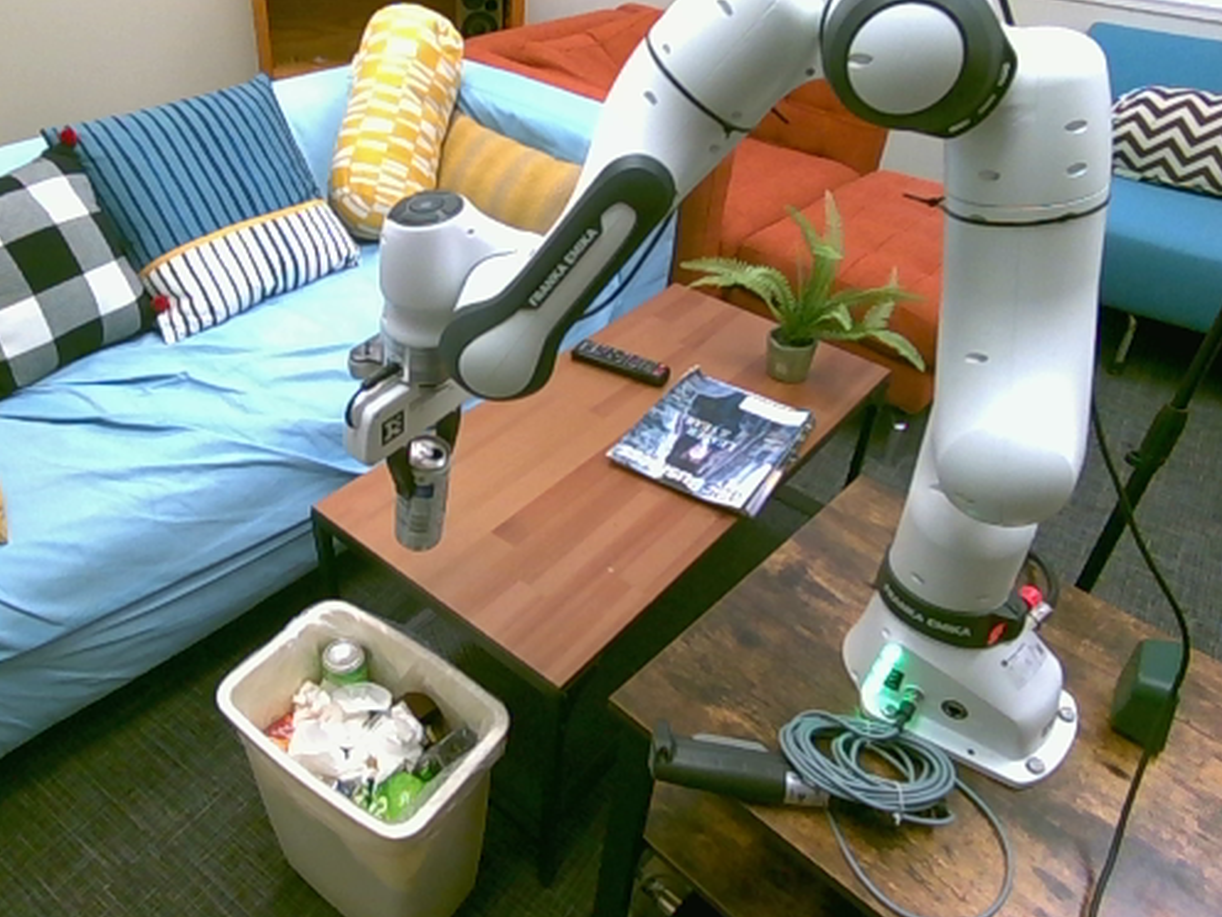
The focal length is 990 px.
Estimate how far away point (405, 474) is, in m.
1.05
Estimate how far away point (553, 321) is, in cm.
80.7
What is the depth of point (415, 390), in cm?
97.6
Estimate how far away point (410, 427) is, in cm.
100.0
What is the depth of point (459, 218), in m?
0.87
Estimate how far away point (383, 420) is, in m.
0.96
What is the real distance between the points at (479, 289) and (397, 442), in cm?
21.4
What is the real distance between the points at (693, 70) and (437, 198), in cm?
27.2
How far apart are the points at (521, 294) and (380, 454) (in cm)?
26.8
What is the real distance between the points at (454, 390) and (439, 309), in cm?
14.7
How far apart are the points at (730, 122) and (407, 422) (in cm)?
43.2
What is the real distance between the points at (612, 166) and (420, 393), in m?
0.34
